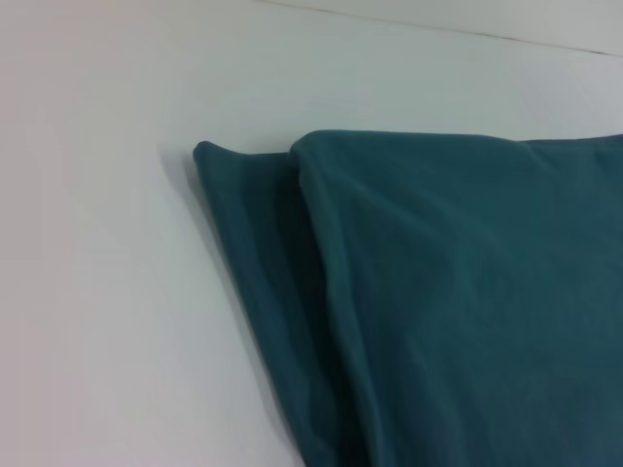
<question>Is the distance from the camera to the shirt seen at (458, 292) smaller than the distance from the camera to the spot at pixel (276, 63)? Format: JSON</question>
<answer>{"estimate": true}</answer>
